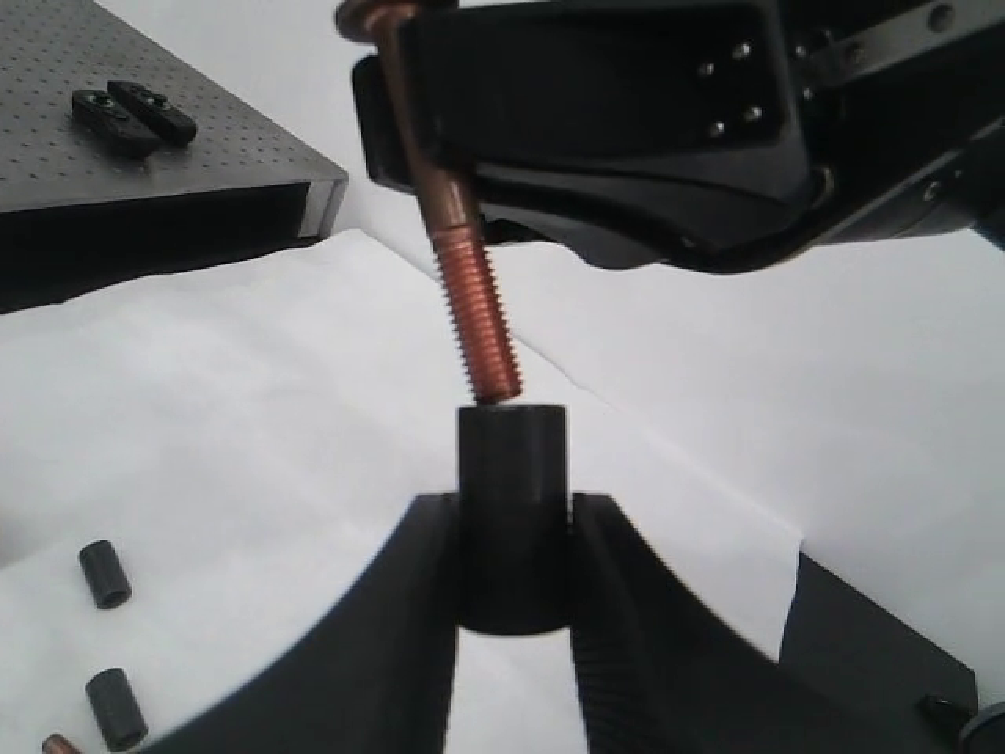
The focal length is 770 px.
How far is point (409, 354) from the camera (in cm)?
75.0
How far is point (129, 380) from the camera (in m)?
0.56
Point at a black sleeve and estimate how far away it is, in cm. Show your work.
Location: (514, 520)
Opposite edges: (514, 406), (514, 635)
Size in the image = 635 - 406 = 229 px
True size ~ 3.2 cm
Distance = focal length * true size / size in the image = 770 * 3.2 / 229 = 10.8 cm
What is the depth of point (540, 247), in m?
0.82
